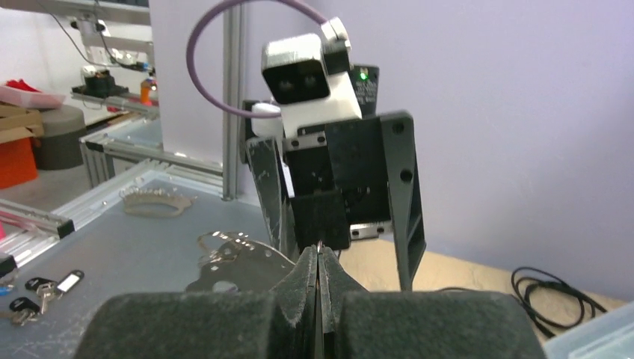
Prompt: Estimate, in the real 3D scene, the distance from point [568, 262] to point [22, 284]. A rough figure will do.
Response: roughly 103 centimeters

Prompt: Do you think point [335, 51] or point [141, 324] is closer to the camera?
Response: point [141, 324]

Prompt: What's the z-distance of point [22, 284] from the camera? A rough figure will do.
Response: roughly 51 centimeters

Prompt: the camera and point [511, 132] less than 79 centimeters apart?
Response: yes

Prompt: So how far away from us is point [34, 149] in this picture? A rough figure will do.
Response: roughly 214 centimeters

